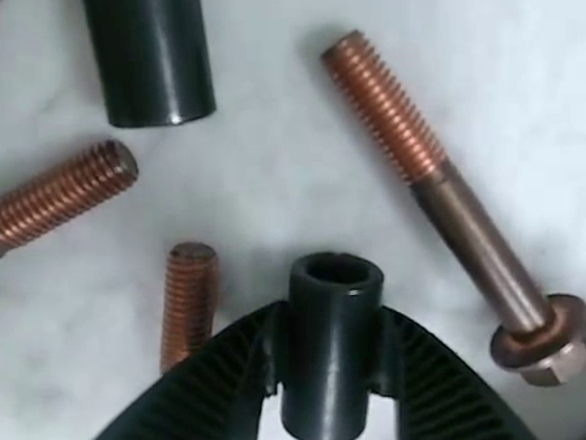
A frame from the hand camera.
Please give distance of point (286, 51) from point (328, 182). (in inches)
0.9 in

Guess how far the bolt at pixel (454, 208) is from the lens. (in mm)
97 mm

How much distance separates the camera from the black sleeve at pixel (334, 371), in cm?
10.5 cm

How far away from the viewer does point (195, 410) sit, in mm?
94 mm

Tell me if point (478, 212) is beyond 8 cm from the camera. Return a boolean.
True

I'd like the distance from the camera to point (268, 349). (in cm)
10.7 cm

